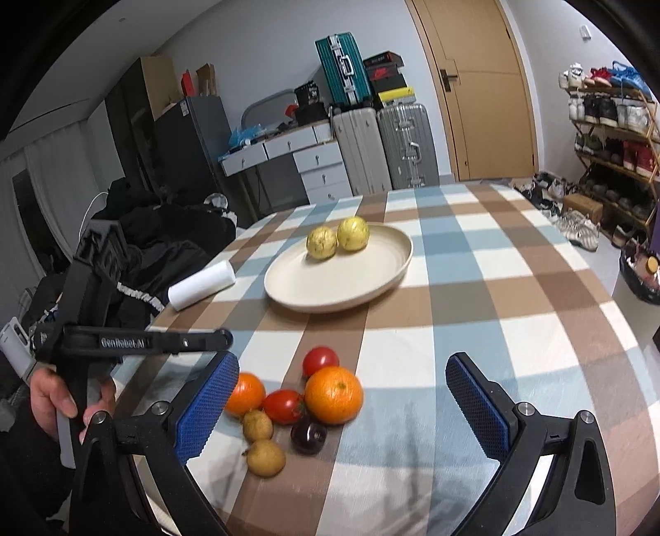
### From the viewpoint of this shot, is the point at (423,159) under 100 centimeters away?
no

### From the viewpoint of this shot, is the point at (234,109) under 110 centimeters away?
no

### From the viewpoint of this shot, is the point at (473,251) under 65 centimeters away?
yes

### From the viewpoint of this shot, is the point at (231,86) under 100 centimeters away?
no

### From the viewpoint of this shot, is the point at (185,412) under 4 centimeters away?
no

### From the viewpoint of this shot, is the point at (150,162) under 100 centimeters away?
no

